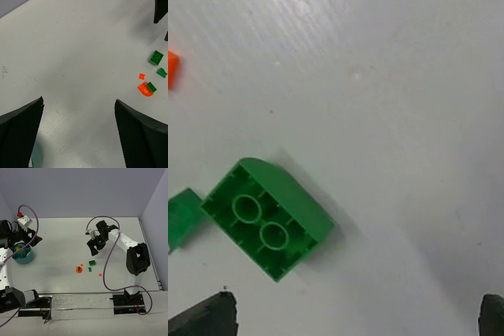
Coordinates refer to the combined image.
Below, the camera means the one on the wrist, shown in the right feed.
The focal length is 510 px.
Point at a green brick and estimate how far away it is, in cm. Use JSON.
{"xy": [266, 218], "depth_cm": 21.7}
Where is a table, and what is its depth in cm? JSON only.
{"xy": [357, 309], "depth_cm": 24.9}
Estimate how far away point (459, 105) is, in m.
0.197
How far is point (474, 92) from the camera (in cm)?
19.4
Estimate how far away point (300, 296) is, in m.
0.254
